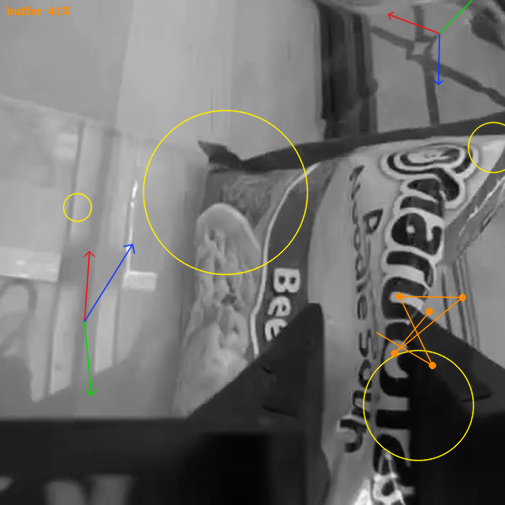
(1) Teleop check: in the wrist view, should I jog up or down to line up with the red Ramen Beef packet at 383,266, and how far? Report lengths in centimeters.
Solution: Up 1.9 cm
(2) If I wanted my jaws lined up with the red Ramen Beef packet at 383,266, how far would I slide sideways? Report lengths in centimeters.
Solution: Right 0.7 cm
